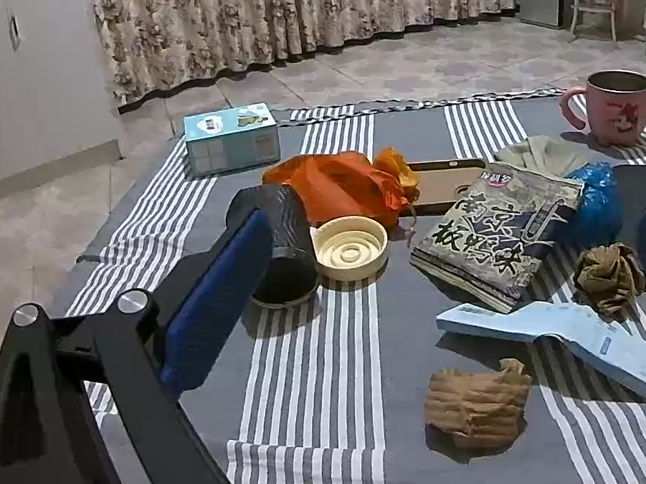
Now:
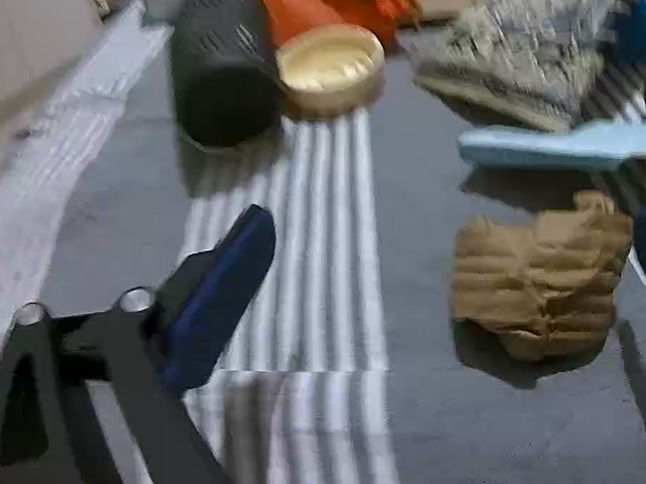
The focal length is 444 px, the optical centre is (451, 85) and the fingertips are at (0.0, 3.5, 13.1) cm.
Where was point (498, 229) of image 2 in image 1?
[453, 376]
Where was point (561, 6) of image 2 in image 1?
[519, 211]
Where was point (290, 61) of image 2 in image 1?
[321, 241]
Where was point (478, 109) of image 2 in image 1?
[453, 287]
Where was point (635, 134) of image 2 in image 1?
[554, 316]
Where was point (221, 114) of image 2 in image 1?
[277, 285]
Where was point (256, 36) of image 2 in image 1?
[296, 229]
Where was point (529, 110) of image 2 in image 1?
[486, 293]
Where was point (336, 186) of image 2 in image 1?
[354, 336]
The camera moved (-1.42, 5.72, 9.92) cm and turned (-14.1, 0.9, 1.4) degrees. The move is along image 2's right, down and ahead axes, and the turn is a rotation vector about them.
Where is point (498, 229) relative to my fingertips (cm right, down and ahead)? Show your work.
In image 1: (453, 376)
Lens distortion: significant, but it mostly cancels in the depth
Without the rotation = (453, 376) rotated by (14.1, -0.9, -1.4) degrees = (451, 239)
Disparity in x = 451 - 498 = -47 px
Pixels from centre = 451 - 451 = 0 px
Depth = (focal length * move right - pixels from centre * move ahead) / disparity = (444 * (-1.42) - 0 * 9.92) / (-47) = (-630.48 - 0) / (-47) = -630.48 / (-47) = 13.4 cm
Right of the camera: about 1.5 cm
Down from the camera: about 4.5 cm
Offset = (right, down, depth) - fingertips = (1.5, 4.5, 13.4) - (0.0, 3.5, 13.1) = (1.5, 1.0, 0.3) cm
Would the fingertips close on that exact spot? maybe
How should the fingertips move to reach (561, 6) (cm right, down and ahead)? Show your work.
In image 1: (519, 211)
Lens distortion: too large to triangulate
Depth by eye: about 23.8 cm
Right of the camera: about 6.1 cm
Down from the camera: about -4.4 cm
Offset = (right, down, depth) - fingertips = (6.1, -4.4, 23.8) - (0.0, 3.5, 13.1) = (6.1, -7.9, 10.7) cm
Would the fingertips close on that exact spot? no
